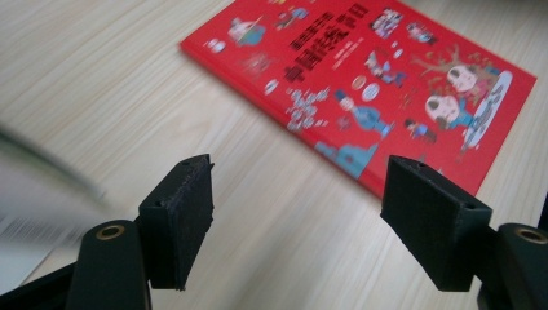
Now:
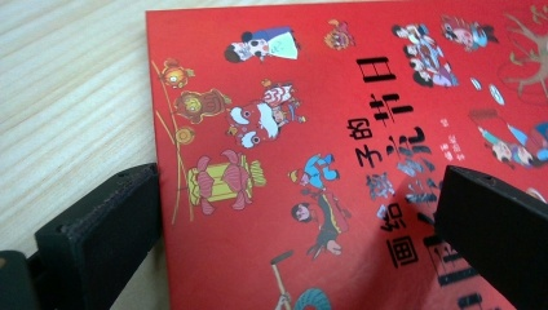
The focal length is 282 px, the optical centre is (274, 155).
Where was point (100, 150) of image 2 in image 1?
[161, 85]
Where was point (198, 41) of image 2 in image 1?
[200, 31]
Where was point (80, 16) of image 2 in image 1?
[141, 28]
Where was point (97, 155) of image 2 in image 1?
[160, 88]
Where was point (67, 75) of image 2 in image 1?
[140, 56]
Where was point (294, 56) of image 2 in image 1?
[247, 32]
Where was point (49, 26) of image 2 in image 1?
[127, 35]
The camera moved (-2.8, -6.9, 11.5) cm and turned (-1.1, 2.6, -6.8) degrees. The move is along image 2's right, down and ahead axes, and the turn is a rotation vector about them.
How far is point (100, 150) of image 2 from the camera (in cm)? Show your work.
Match in image 1: (161, 85)
Lens distortion: small
With the camera's turn undone = (161, 85) rotated by (1.1, -2.6, 6.8) degrees = (155, 64)
Parallax in y = 64 − 150 = -86 px
Pixels from centre = 64 − 155 = -91 px
Depth = (focal length × move down − pixels from centre × move ahead) / parallax = (282 × (-6.9) − (-91) × 11.5) / (-86) = (-1945.8 − (-1046.5)) / (-86) = -899.3 / (-86) = 10.5 cm
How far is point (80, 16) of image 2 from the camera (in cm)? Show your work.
Match in image 1: (141, 28)
Lens distortion: small
With the camera's turn undone = (141, 28) rotated by (1.1, -2.6, 6.8) degrees = (141, 2)
Parallax in x = 141 − 80 = 61 px
Pixels from centre = 141 − 274 = -133 px
Depth = (focal length × move right − pixels from centre × move ahead) / parallax = (282 × (-2.8) − (-133) × 11.5) / 61 = (-789.6 − (-1529.5)) / 61 = 739.9 / 61 = 12.1 cm
